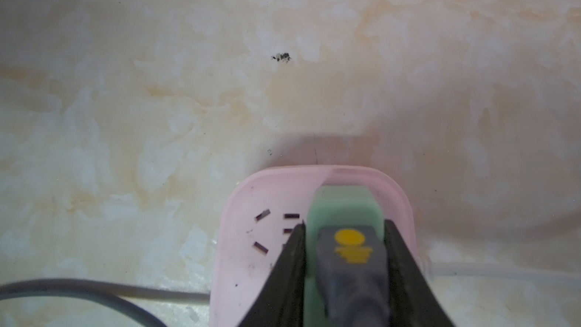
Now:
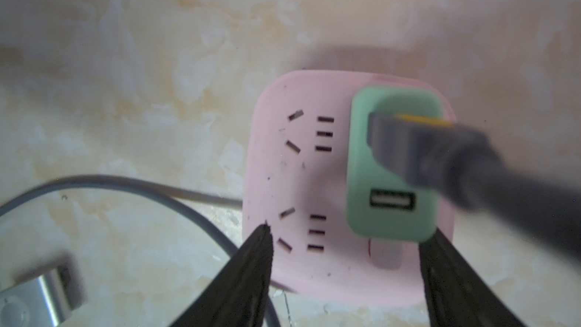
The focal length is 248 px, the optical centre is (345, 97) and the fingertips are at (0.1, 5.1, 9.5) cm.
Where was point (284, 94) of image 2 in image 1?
[251, 195]
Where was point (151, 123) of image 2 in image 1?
[109, 216]
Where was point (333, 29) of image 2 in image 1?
[296, 112]
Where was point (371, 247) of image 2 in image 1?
out of view
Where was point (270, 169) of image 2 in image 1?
[238, 275]
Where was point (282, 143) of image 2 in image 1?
[250, 246]
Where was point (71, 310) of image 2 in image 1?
out of view
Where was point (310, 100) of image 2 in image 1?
[277, 199]
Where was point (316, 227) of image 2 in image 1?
out of view
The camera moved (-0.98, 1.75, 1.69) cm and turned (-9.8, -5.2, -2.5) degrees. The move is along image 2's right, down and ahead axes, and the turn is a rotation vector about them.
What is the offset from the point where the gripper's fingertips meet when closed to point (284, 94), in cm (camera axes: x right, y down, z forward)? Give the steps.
Same point in image 1: (251, 195)
Lens distortion: small, but non-square pixels can throw off triangulation
Depth ~ 11.6 cm
Right of the camera = (x - centre x) * depth / focal length = (284 - 345) * 11.6 / 248 = -2.9 cm
Down from the camera = (y - centre y) * depth / focal length = (94 - 97) * 11.6 / 248 = -0.1 cm
Offset = (right, down, depth) - fingertips = (-2.9, -0.1, 11.6) - (0.1, 5.1, 9.5) = (-3.0, -5.2, 2.1) cm
If I closed now, would that point be between the fingertips? no
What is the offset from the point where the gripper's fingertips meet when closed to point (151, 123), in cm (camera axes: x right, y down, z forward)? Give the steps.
Same point in image 1: (109, 216)
Lens distortion: small, but non-square pixels can throw off triangulation
Depth ~ 15.0 cm
Right of the camera = (x - centre x) * depth / focal length = (151 - 345) * 15.0 / 248 = -11.7 cm
Down from the camera = (y - centre y) * depth / focal length = (123 - 97) * 15.0 / 248 = 1.6 cm
Offset = (right, down, depth) - fingertips = (-11.7, 1.6, 15.0) - (0.1, 5.1, 9.5) = (-11.8, -3.5, 5.5) cm
If I closed now, would that point be between the fingertips? no
